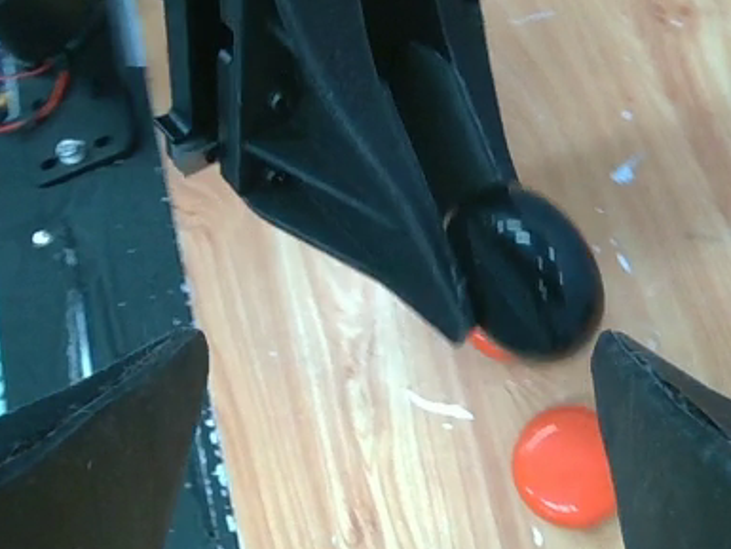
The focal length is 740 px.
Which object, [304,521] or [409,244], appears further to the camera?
[304,521]

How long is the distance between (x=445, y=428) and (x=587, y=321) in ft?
0.574

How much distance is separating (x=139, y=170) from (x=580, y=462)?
0.278 metres

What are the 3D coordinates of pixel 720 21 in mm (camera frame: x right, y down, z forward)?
(166, -118, 329)

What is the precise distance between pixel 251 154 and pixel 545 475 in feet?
0.599

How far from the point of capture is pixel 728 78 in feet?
1.059

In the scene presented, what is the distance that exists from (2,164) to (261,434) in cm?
23.0

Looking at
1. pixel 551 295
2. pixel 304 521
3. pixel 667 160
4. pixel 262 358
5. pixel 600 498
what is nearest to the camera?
pixel 551 295

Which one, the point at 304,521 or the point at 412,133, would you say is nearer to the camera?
the point at 412,133

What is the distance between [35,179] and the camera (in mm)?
435

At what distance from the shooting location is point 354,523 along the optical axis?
0.342 meters

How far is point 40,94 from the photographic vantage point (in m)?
0.445

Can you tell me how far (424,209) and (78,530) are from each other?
10.9 centimetres

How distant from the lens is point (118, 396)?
0.113 metres

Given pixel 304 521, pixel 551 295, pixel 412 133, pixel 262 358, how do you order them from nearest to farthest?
pixel 551 295 → pixel 412 133 → pixel 304 521 → pixel 262 358

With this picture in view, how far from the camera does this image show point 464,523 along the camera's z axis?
0.325m

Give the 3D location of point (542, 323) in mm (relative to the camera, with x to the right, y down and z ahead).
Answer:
(42, 12, 174)

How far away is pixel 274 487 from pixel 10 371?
167 mm

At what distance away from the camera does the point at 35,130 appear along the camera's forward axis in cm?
44.3

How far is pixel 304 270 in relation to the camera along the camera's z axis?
374 millimetres

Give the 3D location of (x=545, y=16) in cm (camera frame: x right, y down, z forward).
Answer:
(9.0, -12.9, 35.8)

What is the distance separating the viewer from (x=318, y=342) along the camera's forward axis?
14.35 inches
